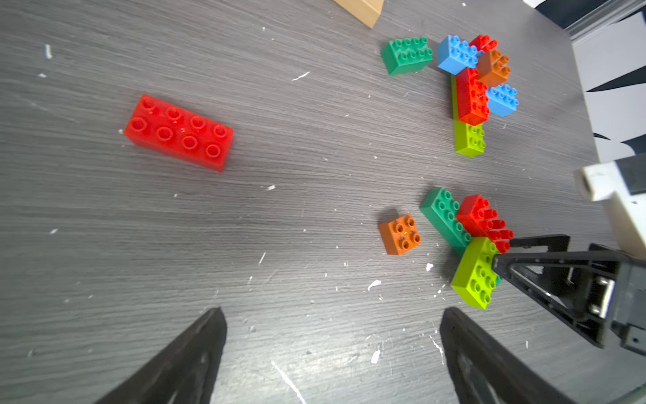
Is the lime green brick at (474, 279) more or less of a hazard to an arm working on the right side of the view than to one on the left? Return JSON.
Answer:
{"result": "more"}
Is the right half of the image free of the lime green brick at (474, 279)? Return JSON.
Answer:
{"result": "no"}
